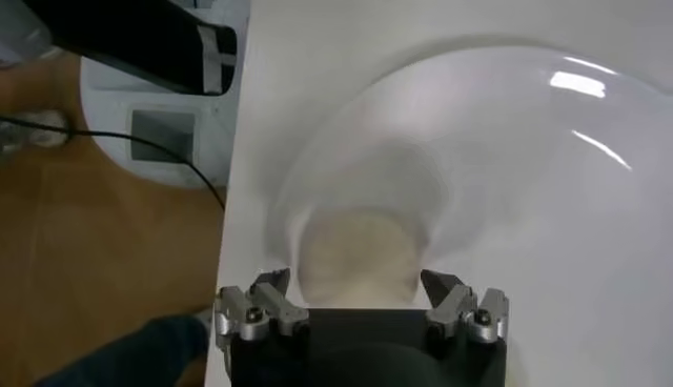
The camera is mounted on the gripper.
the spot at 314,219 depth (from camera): 246 mm
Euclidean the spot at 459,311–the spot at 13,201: 1588 mm
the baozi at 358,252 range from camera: 236 mm
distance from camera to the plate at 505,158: 242 mm
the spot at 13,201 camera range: 1207 mm
